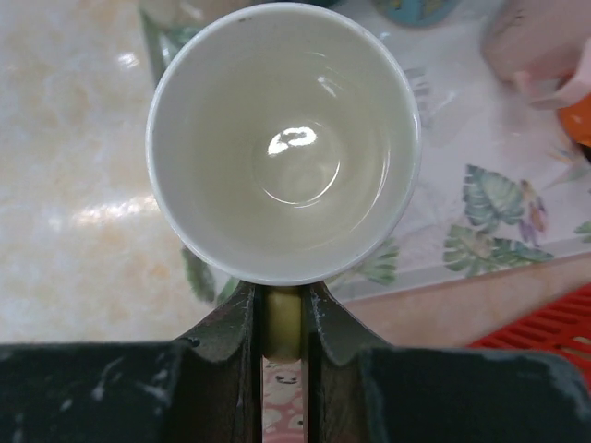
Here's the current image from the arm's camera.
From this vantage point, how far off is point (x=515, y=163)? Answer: 32.3 centimeters
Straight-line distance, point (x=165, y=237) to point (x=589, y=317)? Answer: 34.3 centimeters
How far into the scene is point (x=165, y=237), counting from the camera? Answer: 30.0 centimeters
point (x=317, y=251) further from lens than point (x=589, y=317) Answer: No
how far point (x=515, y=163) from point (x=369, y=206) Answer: 27.7 centimeters
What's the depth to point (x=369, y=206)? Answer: 11.3 centimeters
